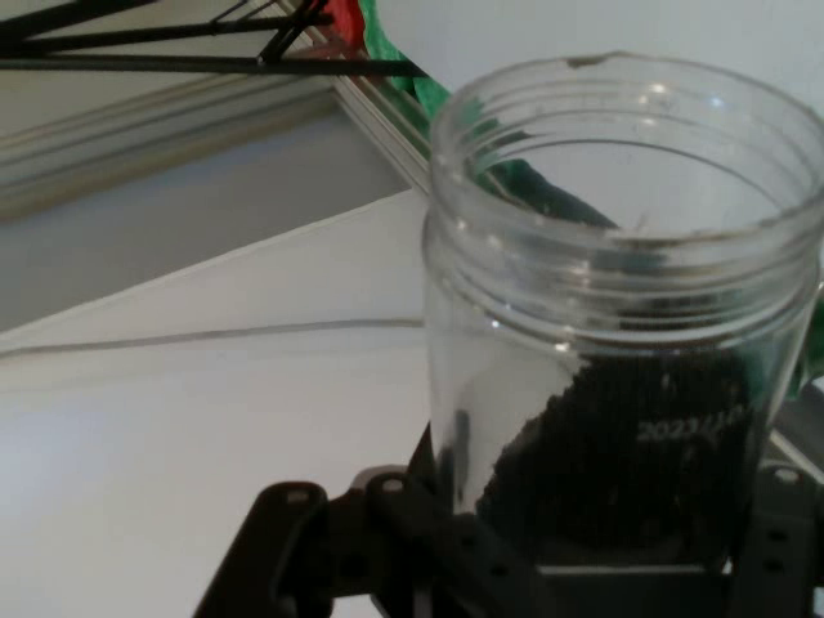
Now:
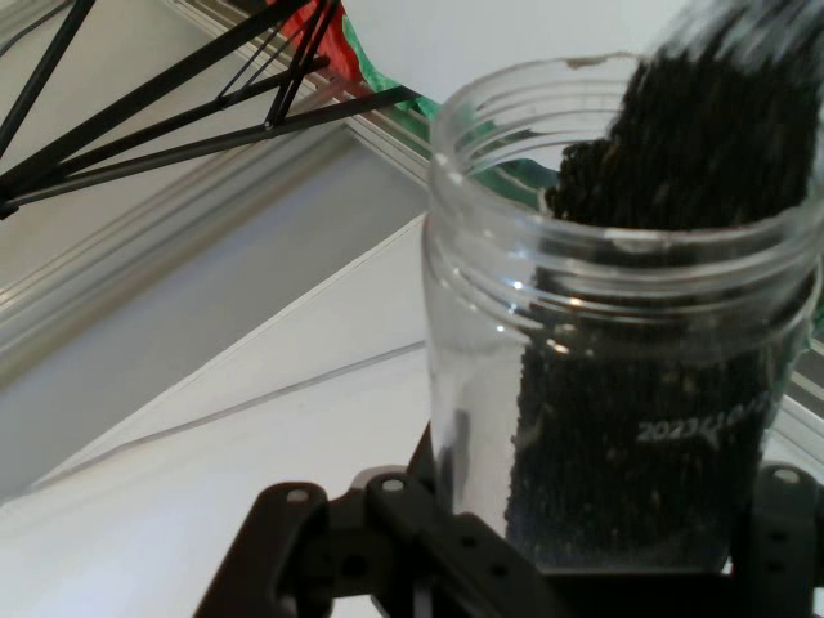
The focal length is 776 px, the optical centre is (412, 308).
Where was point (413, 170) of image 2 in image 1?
[394, 153]
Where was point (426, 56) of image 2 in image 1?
[445, 35]
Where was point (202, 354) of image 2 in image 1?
[129, 277]
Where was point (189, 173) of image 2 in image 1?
[161, 91]
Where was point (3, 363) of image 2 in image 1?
out of view
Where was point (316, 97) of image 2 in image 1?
[310, 52]
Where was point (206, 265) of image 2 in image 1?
[154, 189]
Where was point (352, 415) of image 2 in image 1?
[273, 375]
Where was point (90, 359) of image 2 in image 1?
[6, 253]
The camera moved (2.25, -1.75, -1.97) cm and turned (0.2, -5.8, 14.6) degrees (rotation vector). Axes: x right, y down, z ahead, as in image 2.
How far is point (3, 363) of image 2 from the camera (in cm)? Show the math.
In image 1: out of view, so can't triangulate
Depth by eye ≈ 105.0 cm
